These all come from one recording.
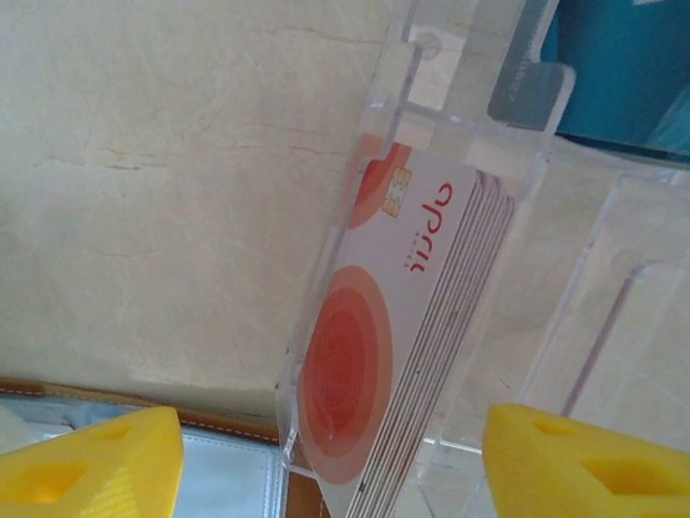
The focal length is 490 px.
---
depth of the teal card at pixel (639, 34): 0.081 m
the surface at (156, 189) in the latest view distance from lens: 0.143 m
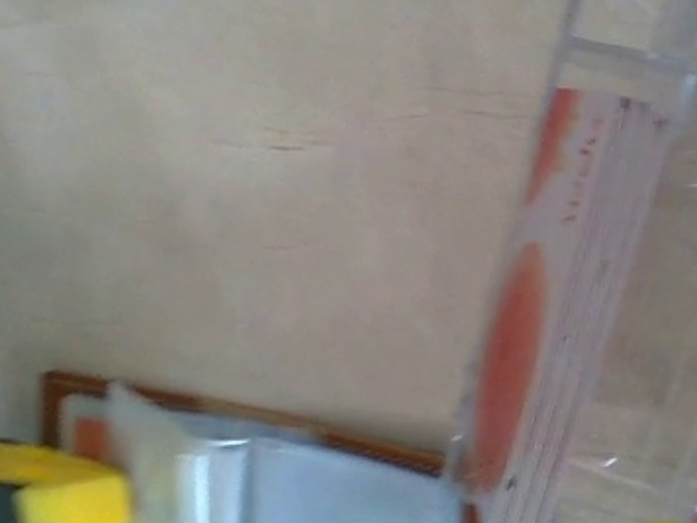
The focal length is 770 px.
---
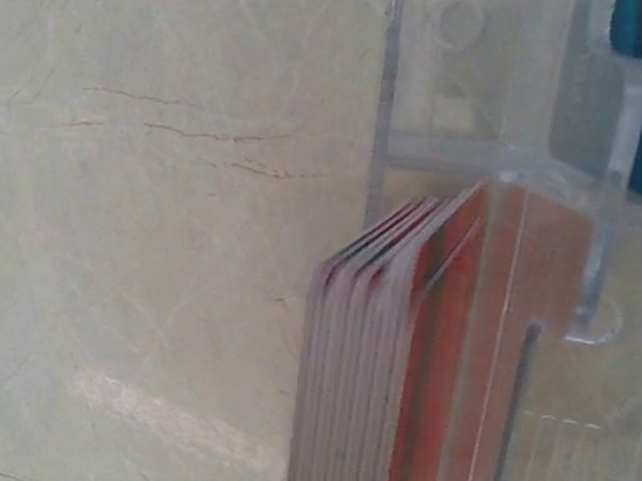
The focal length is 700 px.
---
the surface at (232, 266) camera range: 0.134 m
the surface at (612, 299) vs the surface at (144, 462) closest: The surface at (612, 299)
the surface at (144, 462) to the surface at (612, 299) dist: 0.101 m
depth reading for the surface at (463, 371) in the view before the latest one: 0.197 m
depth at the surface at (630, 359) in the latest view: 0.120 m
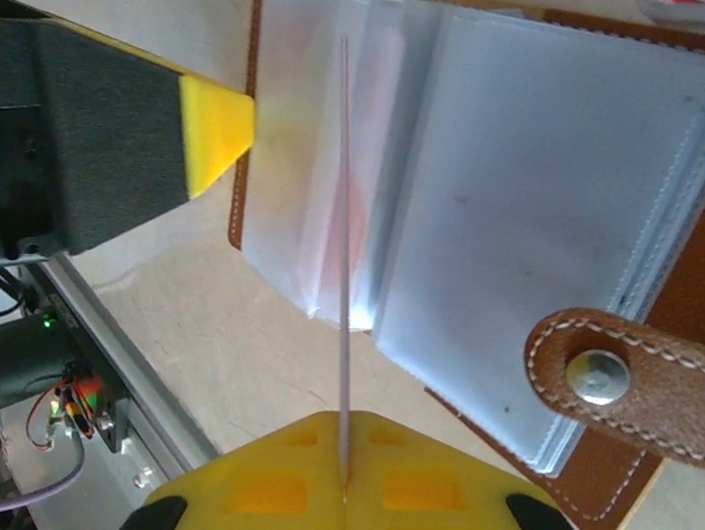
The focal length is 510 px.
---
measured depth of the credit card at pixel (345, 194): 0.138 m
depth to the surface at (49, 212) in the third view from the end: 0.243 m
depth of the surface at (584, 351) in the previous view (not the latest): 0.121 m
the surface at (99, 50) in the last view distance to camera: 0.121 m
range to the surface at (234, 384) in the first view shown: 0.161 m
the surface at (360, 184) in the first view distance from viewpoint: 0.136 m
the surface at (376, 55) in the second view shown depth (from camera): 0.194 m
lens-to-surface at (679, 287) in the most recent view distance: 0.095 m
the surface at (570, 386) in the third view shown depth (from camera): 0.123 m
